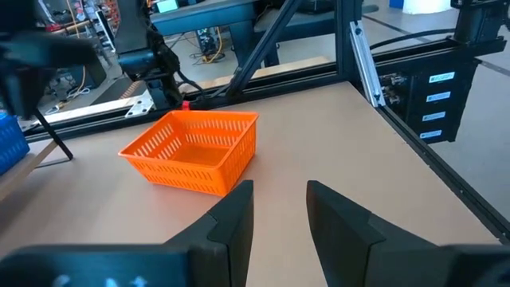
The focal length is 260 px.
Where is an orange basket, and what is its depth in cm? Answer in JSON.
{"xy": [192, 152], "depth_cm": 38.8}
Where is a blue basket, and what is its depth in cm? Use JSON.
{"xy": [14, 148], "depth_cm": 37.0}
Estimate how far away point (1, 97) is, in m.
0.272
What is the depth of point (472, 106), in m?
1.559
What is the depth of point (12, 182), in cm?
34.6
